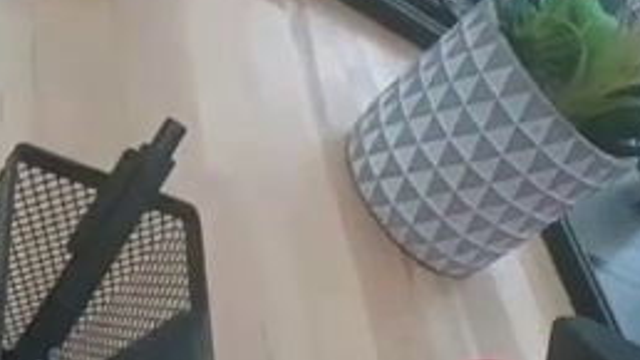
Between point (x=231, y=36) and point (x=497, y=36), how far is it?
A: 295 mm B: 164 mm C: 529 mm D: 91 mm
B
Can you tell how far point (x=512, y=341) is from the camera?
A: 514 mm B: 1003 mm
A
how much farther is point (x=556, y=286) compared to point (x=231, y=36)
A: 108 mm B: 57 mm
A
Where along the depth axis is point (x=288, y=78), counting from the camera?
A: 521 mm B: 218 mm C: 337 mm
A
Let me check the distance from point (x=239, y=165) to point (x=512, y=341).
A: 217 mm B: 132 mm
A
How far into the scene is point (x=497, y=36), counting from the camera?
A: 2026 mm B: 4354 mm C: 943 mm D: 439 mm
D
